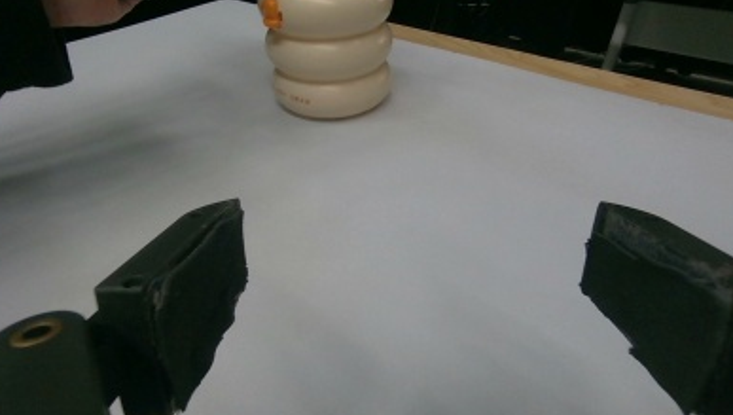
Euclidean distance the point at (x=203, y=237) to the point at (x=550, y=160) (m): 0.265
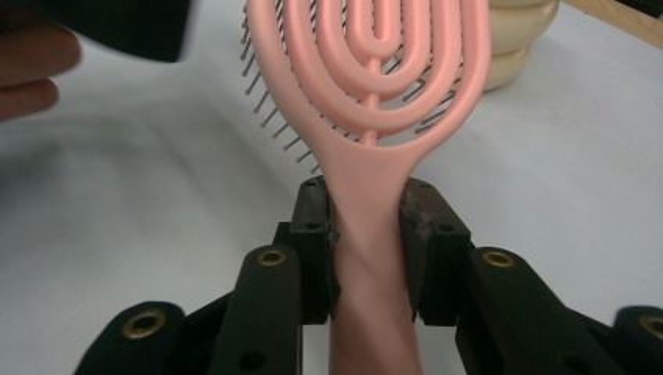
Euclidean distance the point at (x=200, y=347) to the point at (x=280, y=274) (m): 0.020
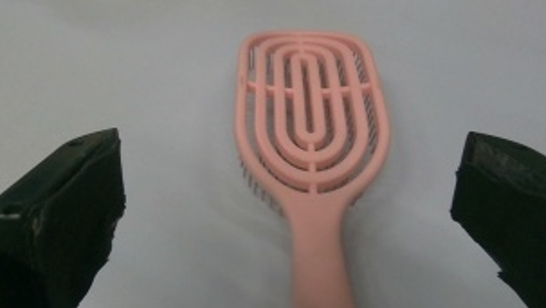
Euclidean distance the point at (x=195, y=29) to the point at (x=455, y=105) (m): 0.179
